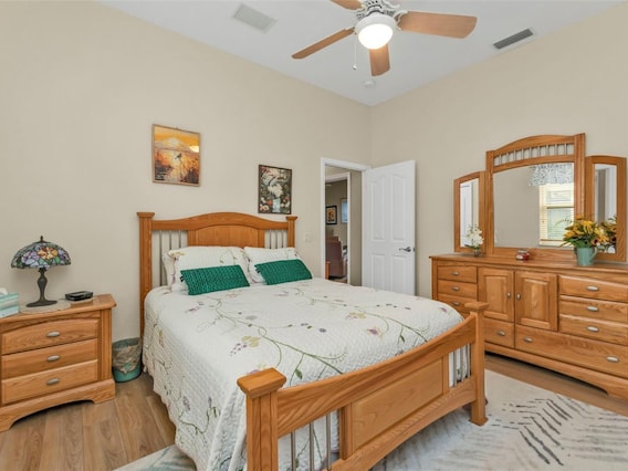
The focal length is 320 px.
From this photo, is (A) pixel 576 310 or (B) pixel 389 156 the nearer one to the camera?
(A) pixel 576 310

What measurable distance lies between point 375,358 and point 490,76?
3419 mm

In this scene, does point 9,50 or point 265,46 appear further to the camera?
point 265,46

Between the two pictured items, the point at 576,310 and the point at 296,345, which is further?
the point at 576,310

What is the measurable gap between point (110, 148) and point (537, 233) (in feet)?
12.7

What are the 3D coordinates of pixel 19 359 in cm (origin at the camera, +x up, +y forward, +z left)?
(-75, 196, 178)

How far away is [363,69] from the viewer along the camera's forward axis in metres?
3.66

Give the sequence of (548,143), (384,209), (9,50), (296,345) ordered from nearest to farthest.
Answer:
(296,345), (9,50), (548,143), (384,209)

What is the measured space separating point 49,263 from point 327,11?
2792 mm

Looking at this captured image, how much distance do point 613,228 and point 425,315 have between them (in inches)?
78.0

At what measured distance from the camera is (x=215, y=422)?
1232 millimetres

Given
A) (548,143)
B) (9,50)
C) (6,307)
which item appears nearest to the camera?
(6,307)

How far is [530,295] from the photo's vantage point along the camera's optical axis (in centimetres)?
276

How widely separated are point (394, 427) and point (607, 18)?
142 inches

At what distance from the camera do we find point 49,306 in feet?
6.93

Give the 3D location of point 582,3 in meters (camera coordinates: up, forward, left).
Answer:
(1.89, 2.65, -2.19)

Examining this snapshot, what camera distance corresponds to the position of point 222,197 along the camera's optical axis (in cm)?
333

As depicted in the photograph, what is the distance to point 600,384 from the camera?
7.72 ft

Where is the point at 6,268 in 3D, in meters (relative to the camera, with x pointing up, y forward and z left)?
(-0.23, 2.28, 2.17)

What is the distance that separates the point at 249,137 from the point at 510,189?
2.74m

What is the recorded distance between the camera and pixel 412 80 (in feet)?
12.8

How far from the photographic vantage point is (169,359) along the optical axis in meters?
1.84

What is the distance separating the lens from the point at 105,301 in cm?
234
